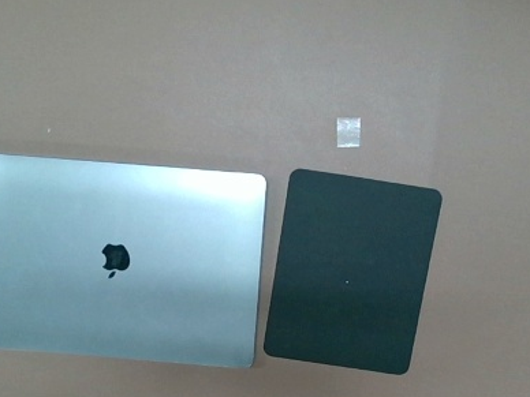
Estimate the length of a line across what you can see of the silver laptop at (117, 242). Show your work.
Physical size ≈ 20.6 cm
Edge pixels: (109, 354), (123, 164)
Size in pixels = √((123 − 109)² + (354 − 164)²) = 191 px
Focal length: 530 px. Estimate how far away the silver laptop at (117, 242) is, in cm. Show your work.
Distance from the camera = focal length × physical size / size in pixels = 530 × 20.6 / 191 = 57.2 cm
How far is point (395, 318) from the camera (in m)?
0.580
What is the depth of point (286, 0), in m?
0.532
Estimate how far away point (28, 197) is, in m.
0.552
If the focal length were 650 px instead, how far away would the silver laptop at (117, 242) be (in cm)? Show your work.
Distance from the camera = focal length × physical size / size in pixels = 650 × 20.6 / 191 = 70.1 cm
